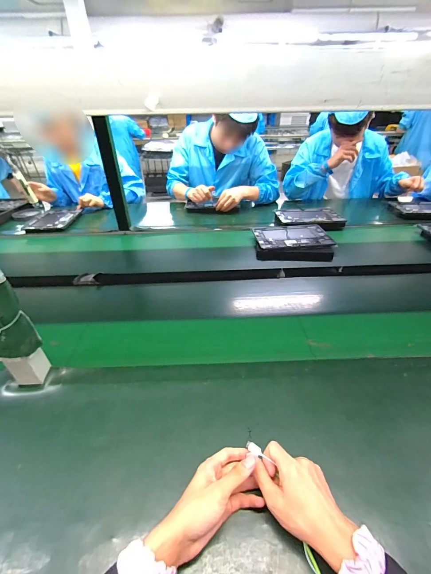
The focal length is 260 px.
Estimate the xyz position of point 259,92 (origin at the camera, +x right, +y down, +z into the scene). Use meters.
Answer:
(0.047, -0.205, 0.279)

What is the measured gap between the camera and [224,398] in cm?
46.1

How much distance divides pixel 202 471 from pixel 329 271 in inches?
24.77

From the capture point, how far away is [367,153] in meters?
1.23

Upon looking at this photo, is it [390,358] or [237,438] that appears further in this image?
[390,358]

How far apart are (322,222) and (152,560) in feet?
3.35

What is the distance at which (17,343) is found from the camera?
41.0 centimetres

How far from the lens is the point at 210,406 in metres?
0.45

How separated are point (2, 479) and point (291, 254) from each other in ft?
2.60

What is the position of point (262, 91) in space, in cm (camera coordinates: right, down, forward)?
(5.0, -20.6, 27.8)

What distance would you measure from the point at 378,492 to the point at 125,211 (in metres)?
1.01

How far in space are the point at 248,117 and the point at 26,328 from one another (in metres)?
1.03

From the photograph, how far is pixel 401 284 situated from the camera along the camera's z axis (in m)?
0.74

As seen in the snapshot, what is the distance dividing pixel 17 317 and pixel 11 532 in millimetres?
278

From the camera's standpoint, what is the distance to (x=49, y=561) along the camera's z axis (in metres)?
0.31

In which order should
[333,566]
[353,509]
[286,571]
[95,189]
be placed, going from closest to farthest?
[333,566] → [286,571] → [353,509] → [95,189]

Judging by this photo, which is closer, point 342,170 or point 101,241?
point 101,241

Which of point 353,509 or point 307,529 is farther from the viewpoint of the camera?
point 353,509

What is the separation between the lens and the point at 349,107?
0.28m

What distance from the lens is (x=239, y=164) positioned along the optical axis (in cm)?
127.9

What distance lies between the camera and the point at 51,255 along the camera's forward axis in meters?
1.08

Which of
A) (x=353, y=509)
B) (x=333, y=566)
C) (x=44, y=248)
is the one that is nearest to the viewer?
(x=333, y=566)

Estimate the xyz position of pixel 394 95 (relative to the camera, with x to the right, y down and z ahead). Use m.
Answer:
(0.185, -0.199, 0.274)
